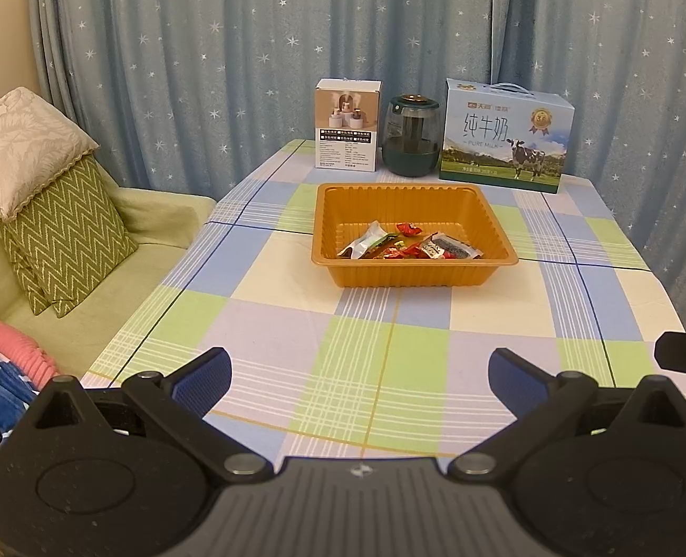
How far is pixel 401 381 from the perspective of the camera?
42.1 centimetres

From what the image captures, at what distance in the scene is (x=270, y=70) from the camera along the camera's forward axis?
952mm

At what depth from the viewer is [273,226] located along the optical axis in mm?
666

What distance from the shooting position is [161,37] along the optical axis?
3.121 ft

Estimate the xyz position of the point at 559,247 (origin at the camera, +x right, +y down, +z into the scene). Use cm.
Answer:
(37.9, -5.1, 61.5)

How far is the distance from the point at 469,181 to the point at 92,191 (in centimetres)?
107.2

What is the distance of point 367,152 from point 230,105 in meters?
0.50

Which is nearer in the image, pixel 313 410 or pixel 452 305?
pixel 313 410

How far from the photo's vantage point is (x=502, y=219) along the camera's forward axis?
68.4cm

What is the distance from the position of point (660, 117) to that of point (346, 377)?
102.7cm

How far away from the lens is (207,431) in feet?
0.23

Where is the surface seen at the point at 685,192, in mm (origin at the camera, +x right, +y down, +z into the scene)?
(1084, -256, 874)

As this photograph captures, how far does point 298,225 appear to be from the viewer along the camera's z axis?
66.6 centimetres

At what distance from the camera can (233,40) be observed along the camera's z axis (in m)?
0.91

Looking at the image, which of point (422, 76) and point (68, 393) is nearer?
point (68, 393)

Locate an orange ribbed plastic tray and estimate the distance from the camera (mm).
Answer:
[413,273], 512 mm

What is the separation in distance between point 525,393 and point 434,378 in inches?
12.97

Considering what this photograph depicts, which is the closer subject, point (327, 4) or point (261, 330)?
point (261, 330)

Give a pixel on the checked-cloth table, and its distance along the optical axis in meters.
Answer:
(392, 344), 0.464 meters

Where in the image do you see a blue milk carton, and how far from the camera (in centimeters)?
[505,141], 73.0 centimeters
